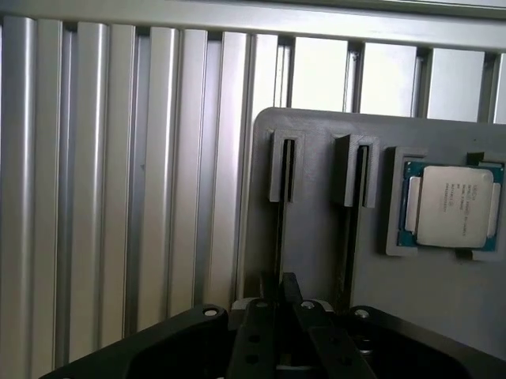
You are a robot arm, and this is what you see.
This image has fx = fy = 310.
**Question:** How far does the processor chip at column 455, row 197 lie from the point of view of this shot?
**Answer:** 15.8 cm

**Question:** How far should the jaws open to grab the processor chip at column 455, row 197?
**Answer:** 3.7 cm

